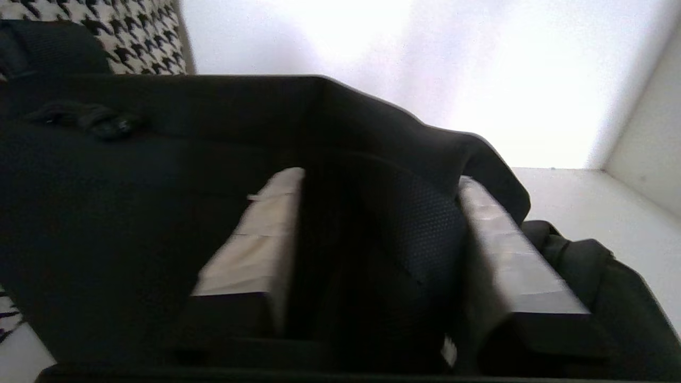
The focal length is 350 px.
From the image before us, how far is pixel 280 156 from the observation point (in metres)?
0.13

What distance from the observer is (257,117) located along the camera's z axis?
131 millimetres

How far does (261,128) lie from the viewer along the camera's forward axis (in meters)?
0.13
